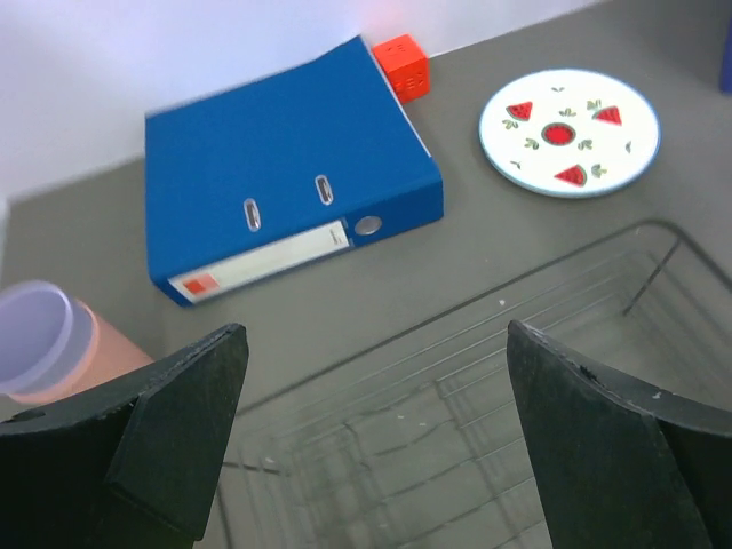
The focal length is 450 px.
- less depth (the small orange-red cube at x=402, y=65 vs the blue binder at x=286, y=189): blue binder
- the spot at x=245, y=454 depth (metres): 0.427
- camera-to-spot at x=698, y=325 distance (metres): 0.421
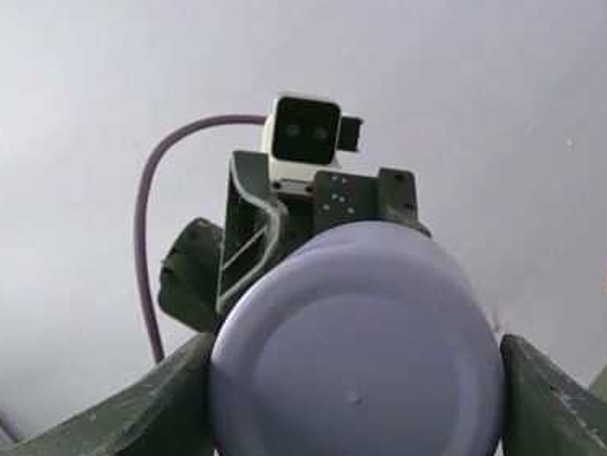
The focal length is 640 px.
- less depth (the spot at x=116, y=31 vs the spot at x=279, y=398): spot at x=279, y=398
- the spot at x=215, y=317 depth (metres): 0.439
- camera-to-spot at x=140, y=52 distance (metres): 0.867
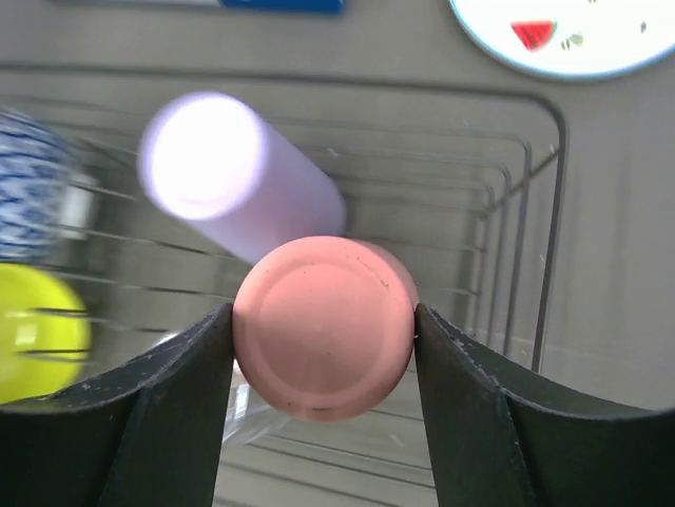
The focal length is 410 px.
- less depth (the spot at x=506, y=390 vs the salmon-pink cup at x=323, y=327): spot at x=506, y=390
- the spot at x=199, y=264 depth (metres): 0.345
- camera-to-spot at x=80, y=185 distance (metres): 0.296
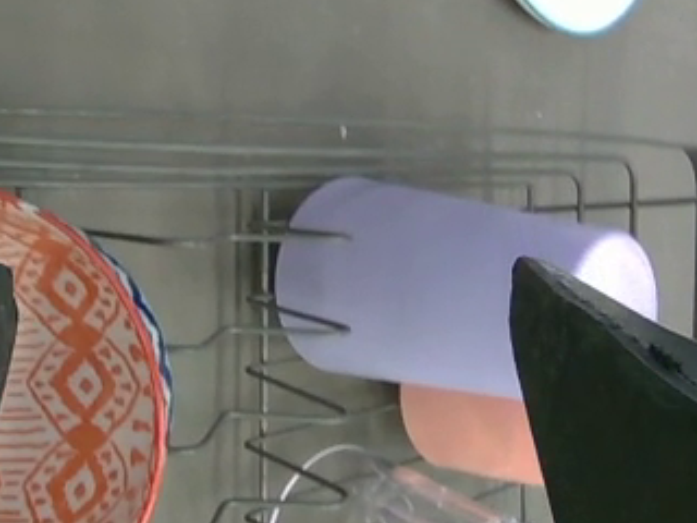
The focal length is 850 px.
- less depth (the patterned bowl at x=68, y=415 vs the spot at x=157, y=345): spot at x=157, y=345
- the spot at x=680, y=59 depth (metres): 0.659
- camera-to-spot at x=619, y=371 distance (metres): 0.108
